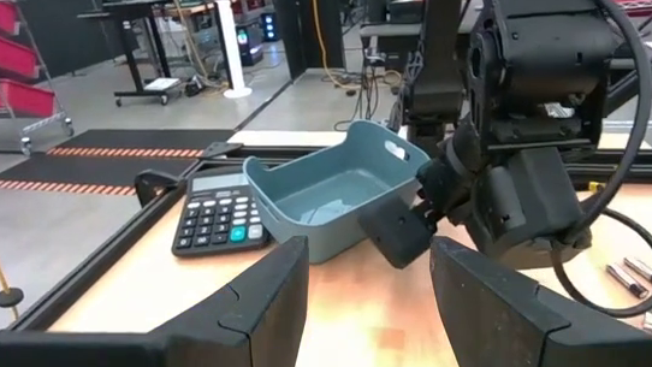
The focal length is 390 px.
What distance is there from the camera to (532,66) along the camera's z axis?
0.692 ft

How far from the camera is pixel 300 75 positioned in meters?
4.39

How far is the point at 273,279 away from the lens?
0.250ft

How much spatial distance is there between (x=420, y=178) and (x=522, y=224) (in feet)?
0.44

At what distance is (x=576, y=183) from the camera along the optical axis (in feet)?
1.72

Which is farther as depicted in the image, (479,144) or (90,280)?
(90,280)

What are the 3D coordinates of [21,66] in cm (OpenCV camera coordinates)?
(-237.8, -91.2, 311.1)

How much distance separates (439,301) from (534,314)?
0.04m

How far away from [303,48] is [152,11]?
1461 millimetres

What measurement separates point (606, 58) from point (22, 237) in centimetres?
261.5

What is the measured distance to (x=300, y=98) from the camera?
12.364ft

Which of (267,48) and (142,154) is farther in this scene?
(267,48)

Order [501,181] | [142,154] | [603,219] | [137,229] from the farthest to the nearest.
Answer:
[142,154] → [137,229] → [603,219] → [501,181]

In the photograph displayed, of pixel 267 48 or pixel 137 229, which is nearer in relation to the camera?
pixel 137 229

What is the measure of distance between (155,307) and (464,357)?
392 mm

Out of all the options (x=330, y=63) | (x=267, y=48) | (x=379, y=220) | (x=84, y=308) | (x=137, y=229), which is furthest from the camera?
(x=267, y=48)

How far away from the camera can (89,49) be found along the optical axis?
4922mm

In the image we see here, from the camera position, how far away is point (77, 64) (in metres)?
4.78

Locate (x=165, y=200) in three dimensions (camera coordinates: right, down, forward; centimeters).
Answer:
(-22.9, 2.4, 56.6)

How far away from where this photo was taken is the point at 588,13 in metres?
0.21

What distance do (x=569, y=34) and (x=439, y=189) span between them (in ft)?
0.52

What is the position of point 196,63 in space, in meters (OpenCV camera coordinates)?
(-1.500, -1.402, 4.591)

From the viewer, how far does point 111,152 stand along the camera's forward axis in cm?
304.9
